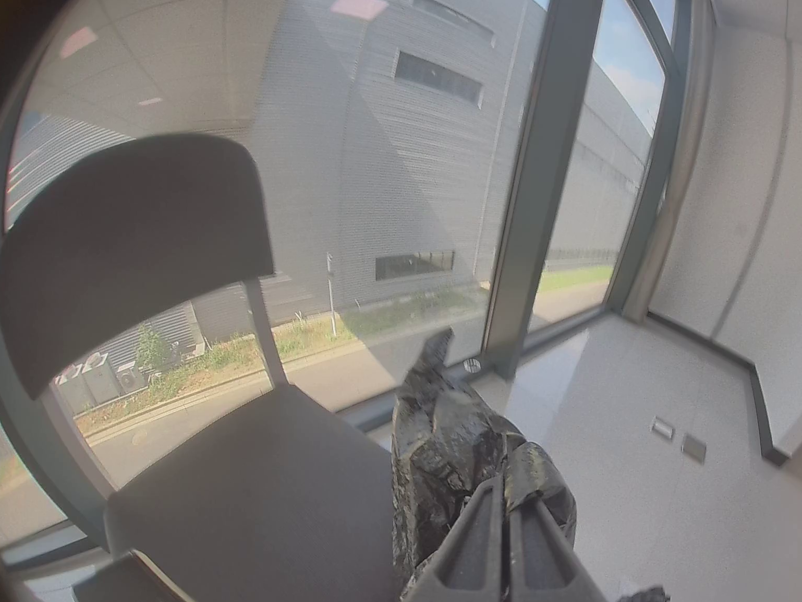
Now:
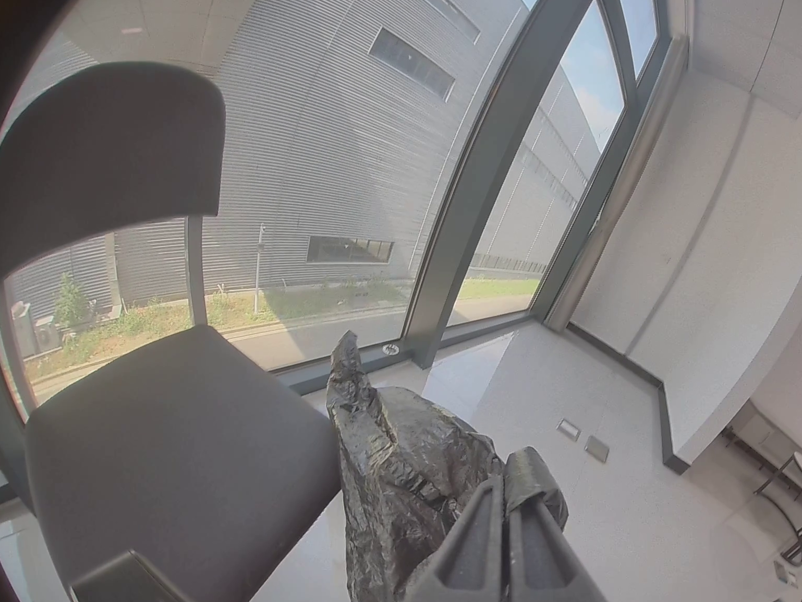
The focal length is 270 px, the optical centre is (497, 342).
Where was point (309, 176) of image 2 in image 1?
[364, 205]
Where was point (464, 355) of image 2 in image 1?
[545, 359]
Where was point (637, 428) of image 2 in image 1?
[732, 420]
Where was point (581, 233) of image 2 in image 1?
[648, 213]
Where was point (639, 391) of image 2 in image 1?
[730, 377]
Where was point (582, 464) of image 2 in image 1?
[680, 465]
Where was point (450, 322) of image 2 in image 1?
[531, 328]
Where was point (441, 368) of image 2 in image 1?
[524, 376]
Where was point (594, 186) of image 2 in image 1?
[652, 161]
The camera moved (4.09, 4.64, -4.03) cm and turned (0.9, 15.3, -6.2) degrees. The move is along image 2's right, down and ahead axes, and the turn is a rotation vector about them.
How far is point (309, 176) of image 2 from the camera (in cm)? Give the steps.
In image 1: (364, 205)
Lens distortion: too large to triangulate
Depth ≈ 52.6 cm
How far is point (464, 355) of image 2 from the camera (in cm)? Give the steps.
In image 1: (545, 359)
Lens distortion: small
Corrected for the turn = (545, 359) rotated by (-0.9, -15.3, 6.2) degrees = (470, 364)
Shift in y = 364 - 355 = 9 px, too small to triangulate
Depth ≈ 144.0 cm
